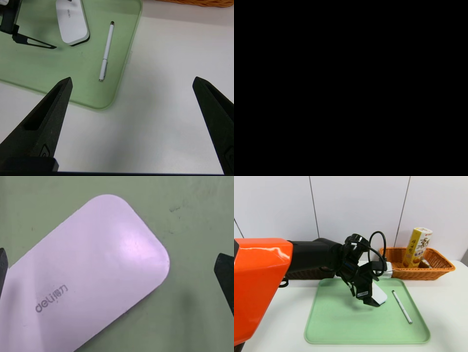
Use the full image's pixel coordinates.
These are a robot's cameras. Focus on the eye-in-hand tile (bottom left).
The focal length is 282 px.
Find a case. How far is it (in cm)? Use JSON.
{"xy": [83, 285], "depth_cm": 15.2}
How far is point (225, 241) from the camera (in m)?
0.161
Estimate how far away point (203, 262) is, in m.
0.164
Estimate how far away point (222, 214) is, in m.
0.162
